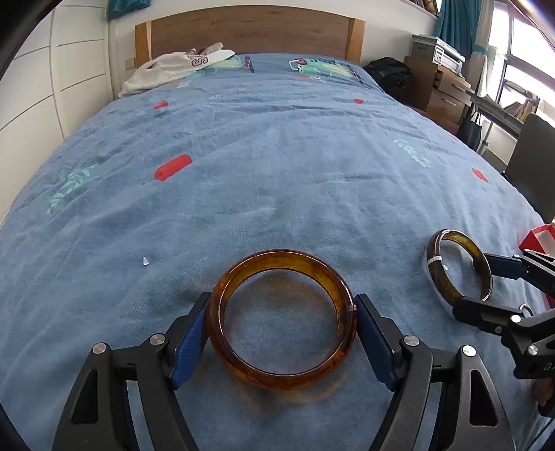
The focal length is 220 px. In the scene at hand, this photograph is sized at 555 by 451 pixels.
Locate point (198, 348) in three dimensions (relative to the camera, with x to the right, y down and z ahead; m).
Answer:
(-0.035, 0.054, 0.081)

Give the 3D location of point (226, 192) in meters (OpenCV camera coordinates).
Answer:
(-0.043, -0.028, 0.180)

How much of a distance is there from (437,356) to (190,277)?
0.442ft

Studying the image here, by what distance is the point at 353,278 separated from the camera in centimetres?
12.9

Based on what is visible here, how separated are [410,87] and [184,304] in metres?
1.949

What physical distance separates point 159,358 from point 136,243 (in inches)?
4.14

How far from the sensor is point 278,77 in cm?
72.4

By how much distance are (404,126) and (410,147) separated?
14.8 centimetres

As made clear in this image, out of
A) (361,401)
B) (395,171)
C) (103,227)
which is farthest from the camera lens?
(395,171)

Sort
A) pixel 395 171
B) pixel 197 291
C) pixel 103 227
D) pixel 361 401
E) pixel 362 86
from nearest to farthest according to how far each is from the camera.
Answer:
pixel 361 401 → pixel 197 291 → pixel 103 227 → pixel 395 171 → pixel 362 86

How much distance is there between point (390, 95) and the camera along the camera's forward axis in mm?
1169

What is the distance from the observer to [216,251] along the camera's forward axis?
0.138m

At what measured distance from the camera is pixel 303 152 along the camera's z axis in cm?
23.8

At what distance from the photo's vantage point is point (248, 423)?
0.069 metres

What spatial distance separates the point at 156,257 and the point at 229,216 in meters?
0.062

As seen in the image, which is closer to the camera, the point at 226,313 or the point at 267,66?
the point at 226,313

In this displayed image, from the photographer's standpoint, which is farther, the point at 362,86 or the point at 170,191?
the point at 362,86

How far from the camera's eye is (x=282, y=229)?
15.4 cm

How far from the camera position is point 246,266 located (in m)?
0.115

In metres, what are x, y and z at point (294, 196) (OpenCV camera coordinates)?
(0.014, -0.024, 0.180)

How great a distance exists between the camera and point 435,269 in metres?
0.122

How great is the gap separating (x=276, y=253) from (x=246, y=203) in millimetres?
66

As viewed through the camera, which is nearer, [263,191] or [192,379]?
[192,379]
